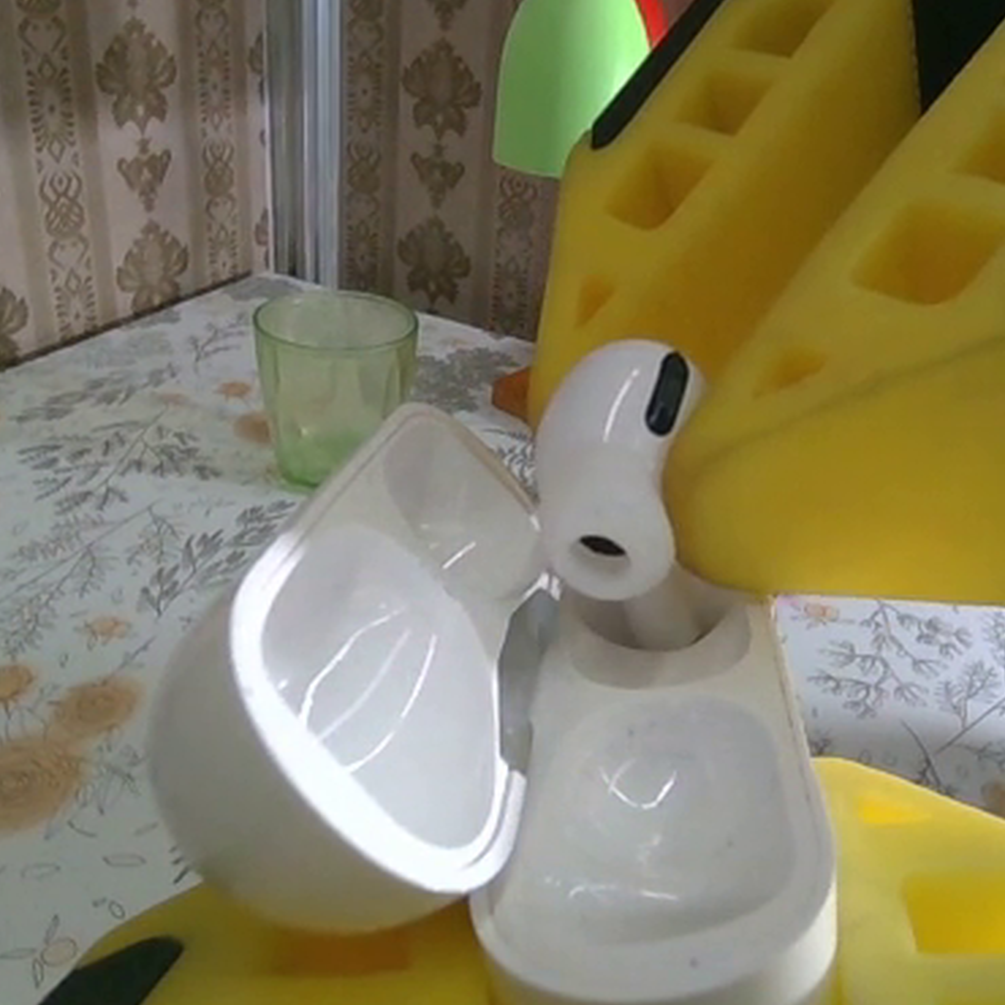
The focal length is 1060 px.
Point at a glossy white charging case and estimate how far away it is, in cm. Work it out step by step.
Location: (642, 873)
Opposite edges: (240, 587), (832, 960)
Span in pixels = √((832 − 240)² + (960 − 587)²) = 700 px
True span ≈ 3.9 cm
Depth = focal length × true span ÷ span in pixels = 1060 × 3.9 ÷ 700 = 5.9 cm
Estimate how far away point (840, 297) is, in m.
0.087
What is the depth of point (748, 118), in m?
0.106
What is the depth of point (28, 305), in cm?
66.6
